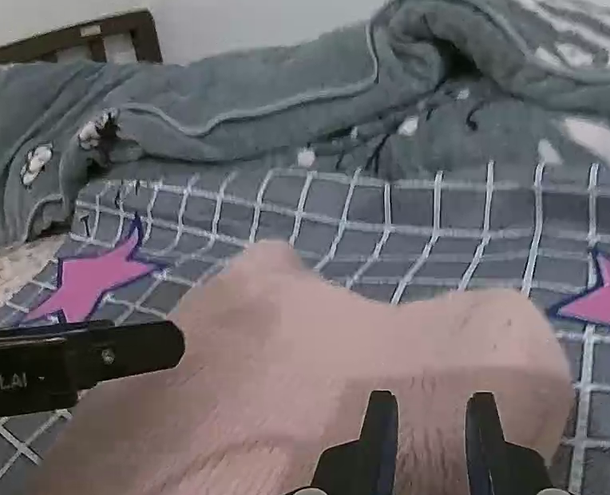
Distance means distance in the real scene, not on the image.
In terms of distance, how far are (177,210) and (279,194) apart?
0.369 ft

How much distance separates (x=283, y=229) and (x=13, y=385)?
33.8 cm

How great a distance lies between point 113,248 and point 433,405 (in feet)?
1.40

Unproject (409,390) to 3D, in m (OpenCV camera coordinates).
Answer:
(0.037, 0.052, 0.172)

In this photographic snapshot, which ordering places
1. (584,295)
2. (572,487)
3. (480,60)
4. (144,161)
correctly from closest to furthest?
(572,487) → (584,295) → (480,60) → (144,161)

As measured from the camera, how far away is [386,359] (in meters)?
0.20

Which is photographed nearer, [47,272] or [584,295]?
[584,295]

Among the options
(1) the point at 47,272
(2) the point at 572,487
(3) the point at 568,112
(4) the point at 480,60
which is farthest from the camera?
(1) the point at 47,272

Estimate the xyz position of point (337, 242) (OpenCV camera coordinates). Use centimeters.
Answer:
(2.7, -0.4, 42.0)

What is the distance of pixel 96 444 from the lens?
17.8 cm

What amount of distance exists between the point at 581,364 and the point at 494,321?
8.1 centimetres

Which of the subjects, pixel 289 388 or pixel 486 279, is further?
pixel 486 279

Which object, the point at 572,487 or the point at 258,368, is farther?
the point at 258,368

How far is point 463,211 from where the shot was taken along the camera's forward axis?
374 mm

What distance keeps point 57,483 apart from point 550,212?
1.160 feet

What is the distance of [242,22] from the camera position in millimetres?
977

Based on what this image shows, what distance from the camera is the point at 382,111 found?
1.459ft

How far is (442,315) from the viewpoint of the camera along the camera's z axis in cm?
21.3

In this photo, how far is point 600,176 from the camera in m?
0.31

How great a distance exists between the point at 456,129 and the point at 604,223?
5.71 inches

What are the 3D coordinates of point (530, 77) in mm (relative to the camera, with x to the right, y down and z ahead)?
(183, -149, 370)

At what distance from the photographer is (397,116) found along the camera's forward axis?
43.3cm

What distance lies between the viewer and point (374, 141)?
0.44 meters
